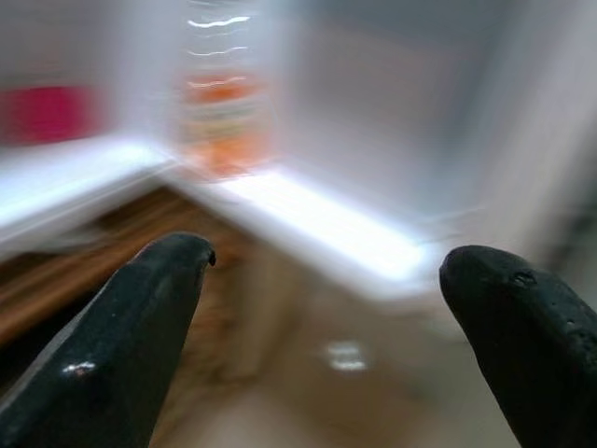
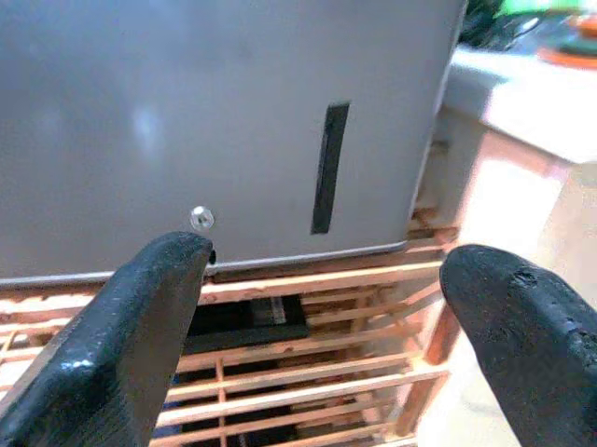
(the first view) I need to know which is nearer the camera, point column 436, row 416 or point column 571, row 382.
point column 571, row 382

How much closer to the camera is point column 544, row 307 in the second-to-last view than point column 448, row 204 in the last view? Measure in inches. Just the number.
15.1

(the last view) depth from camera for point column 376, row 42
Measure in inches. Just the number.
11.0

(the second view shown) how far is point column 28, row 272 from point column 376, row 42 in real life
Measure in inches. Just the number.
13.1

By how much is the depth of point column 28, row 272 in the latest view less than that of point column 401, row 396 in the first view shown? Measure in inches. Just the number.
20.4

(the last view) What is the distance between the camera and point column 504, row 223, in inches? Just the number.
15.1

